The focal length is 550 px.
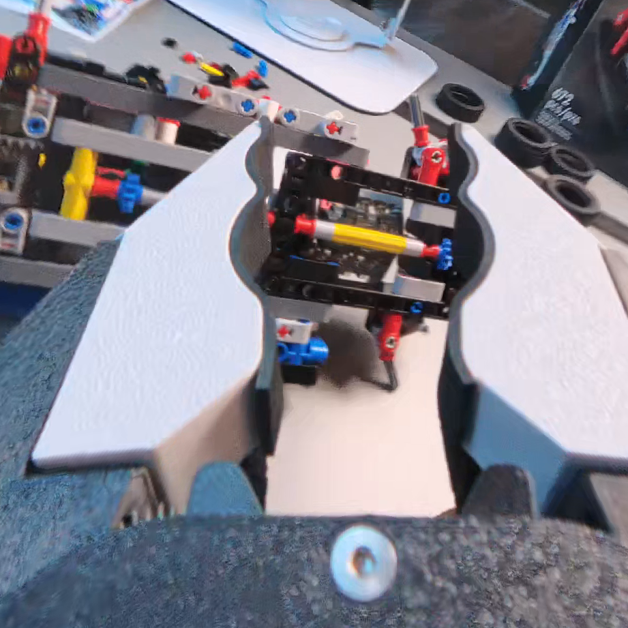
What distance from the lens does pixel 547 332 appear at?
7.7cm

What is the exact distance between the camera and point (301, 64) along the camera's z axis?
40.9 centimetres

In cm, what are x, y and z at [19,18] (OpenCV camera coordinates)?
(-19.4, -19.9, 34.7)

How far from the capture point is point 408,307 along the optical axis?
0.769 ft

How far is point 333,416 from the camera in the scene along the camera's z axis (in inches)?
9.59

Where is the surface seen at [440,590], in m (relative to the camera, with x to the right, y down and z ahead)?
(0.012, 0.022, 0.054)

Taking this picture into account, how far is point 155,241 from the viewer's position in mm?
96

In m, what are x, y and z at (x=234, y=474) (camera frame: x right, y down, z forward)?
(-0.008, 0.016, 0.067)

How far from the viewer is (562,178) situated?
37.6cm

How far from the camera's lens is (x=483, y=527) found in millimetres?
57

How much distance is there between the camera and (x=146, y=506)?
0.070 metres

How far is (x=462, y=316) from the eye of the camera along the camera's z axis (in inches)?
3.16
